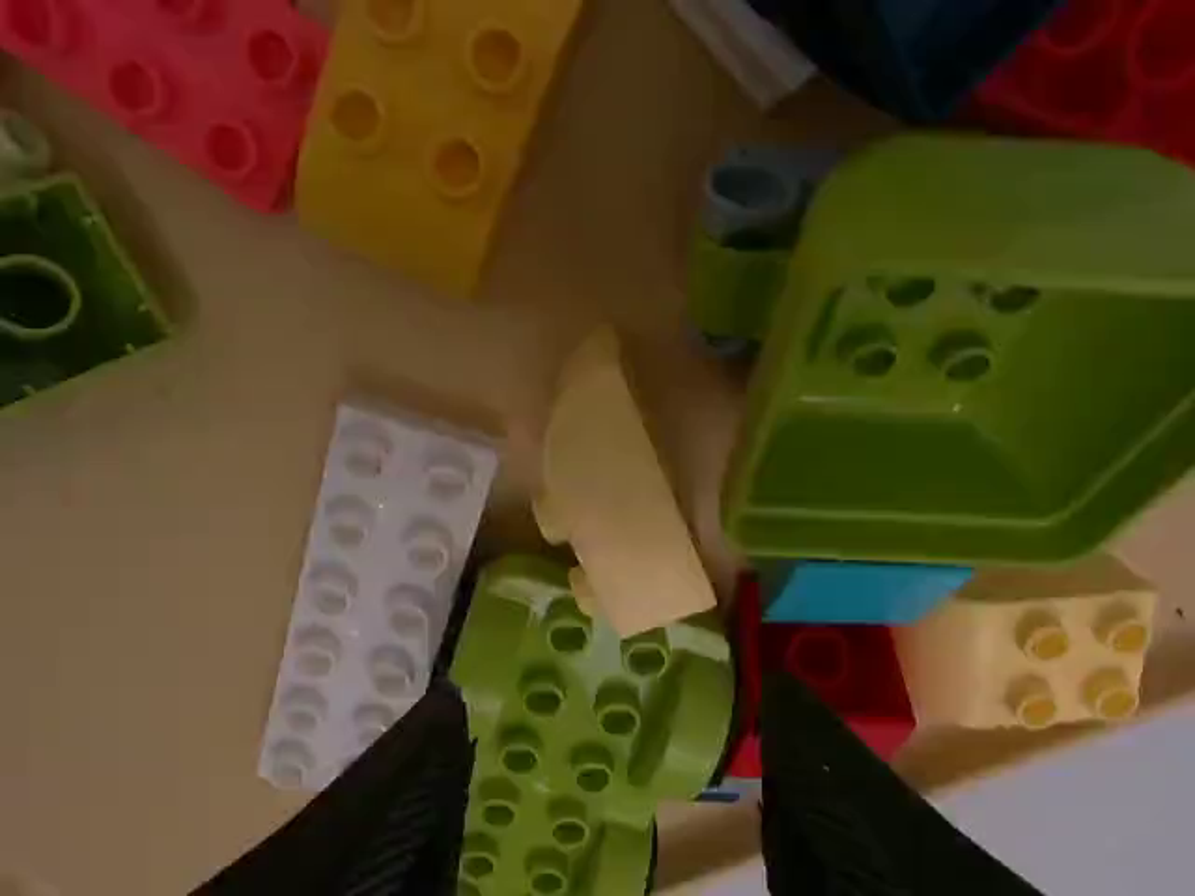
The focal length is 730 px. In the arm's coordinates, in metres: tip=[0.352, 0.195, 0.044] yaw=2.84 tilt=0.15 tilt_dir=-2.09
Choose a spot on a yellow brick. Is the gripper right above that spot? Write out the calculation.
Yellow brick: at (439, 131)
Where the gripper would land: (610, 591)
Offset right in the picture ≈ -0.025 m
Offset up in the picture ≈ 0.075 m
Picture right, in the arm's axes = (cos(yaw), sin(yaw)) = (cos(2.84), sin(2.84)) = (-0.955, 0.297)
Picture up, in the arm's axes = (-sin(yaw), cos(yaw)) = (-0.297, -0.955)
Move = offset right × picture right + offset up × picture up = -0.025 × (-0.955, 0.297) + 0.075 × (-0.297, -0.955) = (0.002, -0.079) m
Target = tip + move = (0.352, 0.195) + (0.002, -0.079) = (0.354, 0.116) m
Distance to move = √(0.002² + (-0.079)²) = 0.079 m
Lined up (within 0.02 m)? 0.079 ≥ 0.02, so no
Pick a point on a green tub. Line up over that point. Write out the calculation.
Green tub: at (971, 208)
Where the gripper would land: (610, 591)
Offset right in the picture ≈ 0.041 m
Offset up in the picture ≈ 0.063 m
Picture right, in the arm's axes = (cos(yaw), sin(yaw)) = (cos(2.84), sin(2.84)) = (-0.955, 0.297)
Picture up, in the arm's axes = (-sin(yaw), cos(yaw)) = (-0.297, -0.955)
Move = offset right × picture right + offset up × picture up = 0.041 × (-0.955, 0.297) + 0.063 × (-0.297, -0.955) = (-0.058, -0.048) m
Target = tip + move = (0.352, 0.195) + (-0.058, -0.048) = (0.294, 0.147) m
Distance to move = √((-0.058)² + (-0.048)²) = 0.075 m
Lined up to begin with (within 0.02 m)? 0.075 ≥ 0.02, so no
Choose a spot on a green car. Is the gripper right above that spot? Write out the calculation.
Green car: at (533, 700)
Where the gripper would land: (610, 591)
Offset right in the picture ≈ -0.015 m
Offset up in the picture ≈ -0.031 m
Picture right, in the arm's axes = (cos(yaw), sin(yaw)) = (cos(2.84), sin(2.84)) = (-0.955, 0.297)
Picture up, in the arm's axes = (-sin(yaw), cos(yaw)) = (-0.297, -0.955)
Move = offset right × picture right + offset up × picture up = -0.015 × (-0.955, 0.297) + (-0.031) × (-0.297, -0.955) = (0.024, 0.025) m
Target = tip + move = (0.352, 0.195) + (0.024, 0.025) = (0.376, 0.220) m
Distance to move = √(0.024² + 0.025²) = 0.035 m
Lined up (within 0.02 m)? 0.035 ≥ 0.02, so no
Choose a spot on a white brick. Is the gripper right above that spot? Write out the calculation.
White brick: at (376, 598)
Where the gripper would land: (610, 591)
Offset right in the picture ≈ -0.048 m
Offset up in the picture ≈ -0.013 m
Picture right, in the arm's axes = (cos(yaw), sin(yaw)) = (cos(2.84), sin(2.84)) = (-0.955, 0.297)
Picture up, in the arm's axes = (-sin(yaw), cos(yaw)) = (-0.297, -0.955)
Move = offset right × picture right + offset up × picture up = -0.048 × (-0.955, 0.297) + (-0.013) × (-0.297, -0.955) = (0.050, -0.002) m
Target = tip + move = (0.352, 0.195) + (0.050, -0.002) = (0.402, 0.193) m
Distance to move = √(0.050² + (-0.002)²) = 0.050 m
Lined up (within 0.02 m)? 0.050 ≥ 0.02, so no
